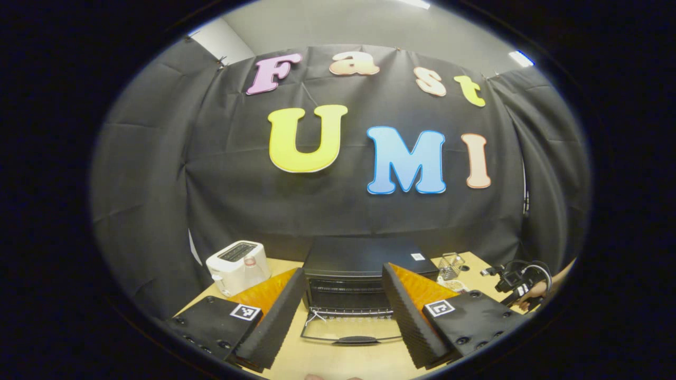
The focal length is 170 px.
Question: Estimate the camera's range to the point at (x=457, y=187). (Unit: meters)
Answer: 0.627 meters

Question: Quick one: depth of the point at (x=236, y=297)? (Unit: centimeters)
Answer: 7.4 centimeters

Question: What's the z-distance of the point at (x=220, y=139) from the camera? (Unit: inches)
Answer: 25.2 inches

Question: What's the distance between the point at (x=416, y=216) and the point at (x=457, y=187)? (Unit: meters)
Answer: 0.252 meters

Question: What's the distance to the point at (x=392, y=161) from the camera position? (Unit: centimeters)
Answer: 63.3 centimeters

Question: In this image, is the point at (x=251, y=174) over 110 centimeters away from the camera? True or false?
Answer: false

